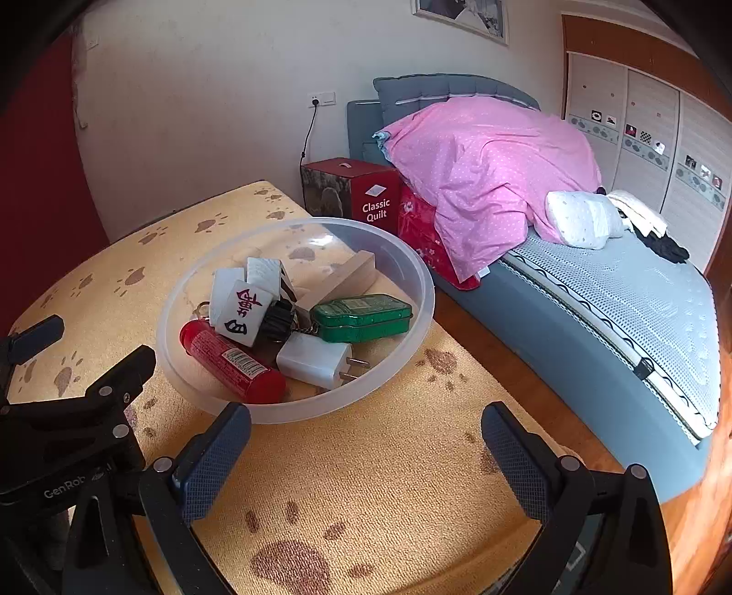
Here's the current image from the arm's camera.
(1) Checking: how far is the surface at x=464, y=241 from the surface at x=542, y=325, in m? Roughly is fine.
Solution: ~0.45 metres
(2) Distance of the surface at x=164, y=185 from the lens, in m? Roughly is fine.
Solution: That's 1.10 metres.
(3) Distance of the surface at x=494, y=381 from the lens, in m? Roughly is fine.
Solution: The depth is 0.19 metres.
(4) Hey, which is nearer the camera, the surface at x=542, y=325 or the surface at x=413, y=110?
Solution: Should be the surface at x=542, y=325.
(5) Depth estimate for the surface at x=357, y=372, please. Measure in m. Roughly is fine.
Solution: I'd estimate 0.19 metres.
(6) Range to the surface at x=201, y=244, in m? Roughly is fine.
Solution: It's roughly 0.34 metres from the lens.
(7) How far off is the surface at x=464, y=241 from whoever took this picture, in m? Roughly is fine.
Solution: The depth is 1.04 metres.
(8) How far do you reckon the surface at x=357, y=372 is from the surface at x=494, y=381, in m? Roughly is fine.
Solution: Somewhere around 0.10 metres.
